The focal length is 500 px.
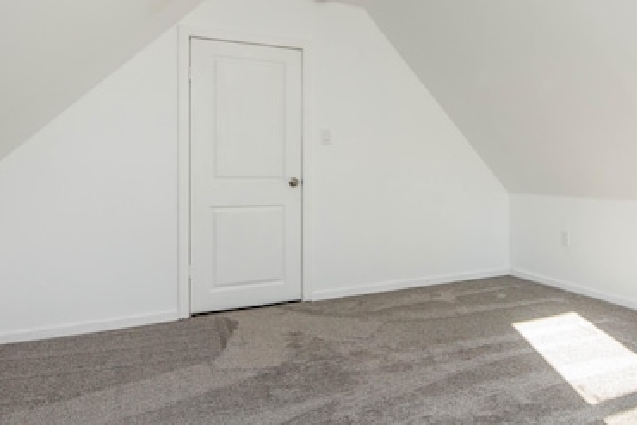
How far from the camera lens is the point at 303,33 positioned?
146 inches

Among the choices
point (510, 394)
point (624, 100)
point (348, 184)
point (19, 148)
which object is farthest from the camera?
point (348, 184)

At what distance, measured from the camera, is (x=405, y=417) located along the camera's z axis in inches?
78.3

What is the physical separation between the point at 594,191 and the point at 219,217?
2.77m

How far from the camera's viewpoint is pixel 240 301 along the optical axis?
3.71 m

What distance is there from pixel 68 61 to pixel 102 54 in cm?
31

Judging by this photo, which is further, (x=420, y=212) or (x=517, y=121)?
(x=420, y=212)

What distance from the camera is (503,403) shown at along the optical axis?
2.03m

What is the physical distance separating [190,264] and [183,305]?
0.27 meters

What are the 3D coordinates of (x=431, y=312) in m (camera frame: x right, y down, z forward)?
(0.80, 0.68, 3.42)

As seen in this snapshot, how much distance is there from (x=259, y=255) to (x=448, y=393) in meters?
1.91

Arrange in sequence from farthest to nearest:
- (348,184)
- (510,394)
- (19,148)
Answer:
(348,184)
(19,148)
(510,394)

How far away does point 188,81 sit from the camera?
343 centimetres

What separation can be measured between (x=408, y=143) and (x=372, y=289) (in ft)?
4.07

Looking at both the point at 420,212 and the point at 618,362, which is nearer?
the point at 618,362

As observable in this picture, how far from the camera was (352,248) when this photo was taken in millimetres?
3971

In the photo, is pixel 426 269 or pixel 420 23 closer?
pixel 420 23

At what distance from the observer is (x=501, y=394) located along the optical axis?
2.11 metres

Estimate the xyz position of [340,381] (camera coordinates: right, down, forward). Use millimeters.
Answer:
(119, 775, 2385)

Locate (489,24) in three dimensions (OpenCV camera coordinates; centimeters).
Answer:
(111, -121, 299)

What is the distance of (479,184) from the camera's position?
171 inches

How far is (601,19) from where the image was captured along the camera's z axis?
231cm

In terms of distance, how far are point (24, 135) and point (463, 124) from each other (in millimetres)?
3087
